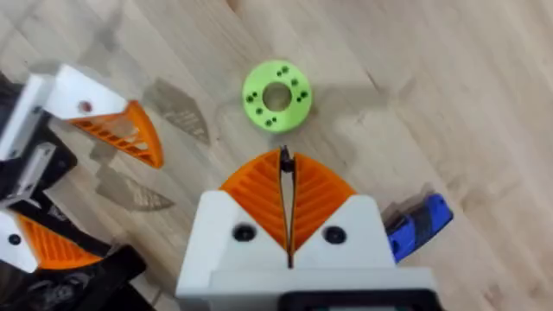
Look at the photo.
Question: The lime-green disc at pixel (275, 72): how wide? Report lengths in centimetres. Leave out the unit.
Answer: 8.5

